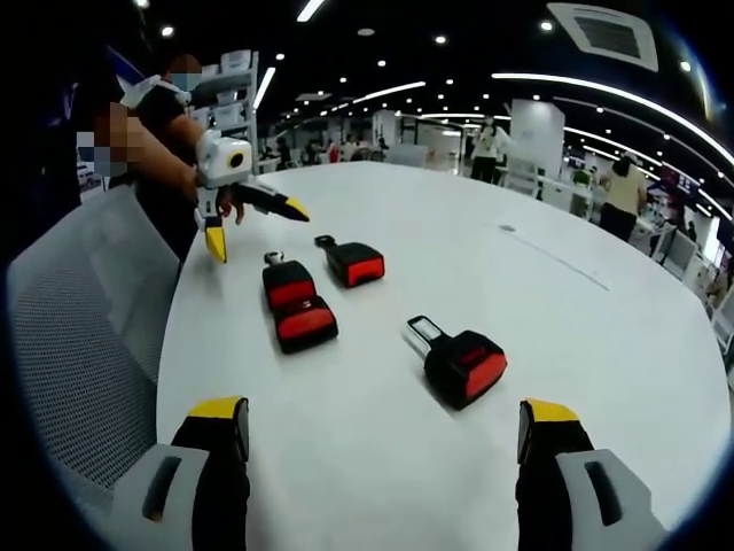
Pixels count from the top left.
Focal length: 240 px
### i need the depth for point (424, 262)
Its depth is about 12.9 in.

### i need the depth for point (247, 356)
Its depth is about 7.4 in.

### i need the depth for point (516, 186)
Its depth is about 115.4 in.

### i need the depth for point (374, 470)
Its depth is about 4.6 in.

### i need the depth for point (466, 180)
Its depth is about 41.3 in.

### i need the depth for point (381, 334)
Its depth is about 8.5 in.

